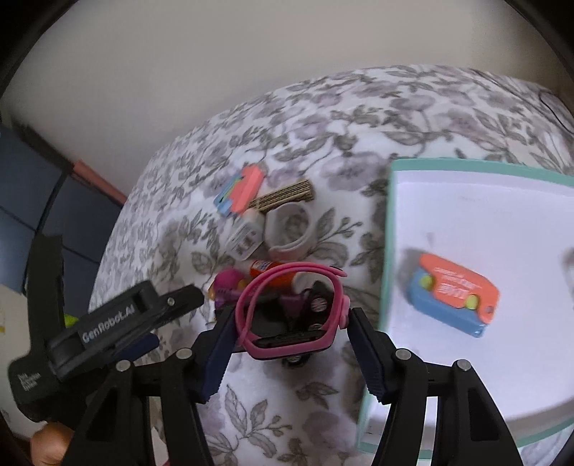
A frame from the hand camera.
Query: If you measured from the camera, how much farther would pixel (379,169) be than pixel (348,385)? Answer in a sentence.
Result: Behind pixel (348,385), at a greater camera distance, sits pixel (379,169), by 0.061 m.
Query: Which is nearest the camera out of the orange-and-blue toy knife at (454,299) and pixel (156,308)? Answer in a sentence.
Result: Of the orange-and-blue toy knife at (454,299) and pixel (156,308), nearest the camera position is pixel (156,308).
Query: Quick one: depth of pixel (317,417)? Tell me briefly.
Result: The range from the camera to pixel (317,417) is 0.144 m.
Query: Of pixel (210,149) and the teal tray at (389,251), which sits deeper in the scene? Answer in a sentence.
Result: In this photo, of pixel (210,149) and the teal tray at (389,251), the more distant one is pixel (210,149).
Query: At what distance from the camera does pixel (104,221) appear? Tell me briefly.
Result: The distance from the camera to pixel (104,221) is 1.118 m.
Query: How far away from the viewer does pixel (431,334) sit? Answer in a sentence.
Result: From where the picture was taken, pixel (431,334) is about 0.131 m away.
